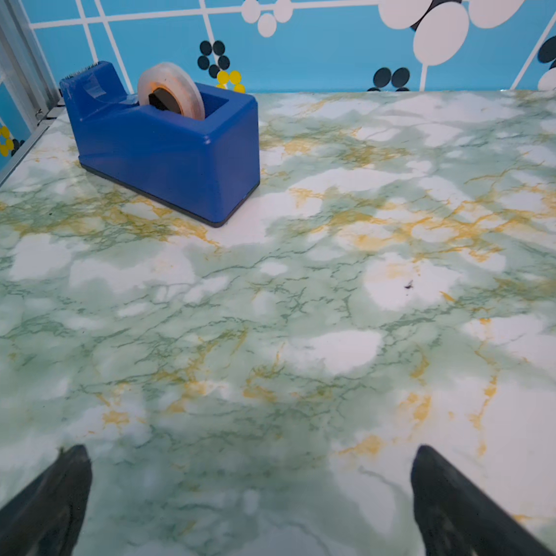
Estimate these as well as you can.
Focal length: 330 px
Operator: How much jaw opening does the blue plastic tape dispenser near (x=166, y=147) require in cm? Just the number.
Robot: 9.7
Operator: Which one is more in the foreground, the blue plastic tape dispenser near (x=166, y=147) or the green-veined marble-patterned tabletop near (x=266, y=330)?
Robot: green-veined marble-patterned tabletop
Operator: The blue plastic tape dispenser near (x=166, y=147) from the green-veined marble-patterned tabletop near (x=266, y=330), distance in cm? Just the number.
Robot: 13.8
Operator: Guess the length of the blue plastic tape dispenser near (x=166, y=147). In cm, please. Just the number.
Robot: 17.6
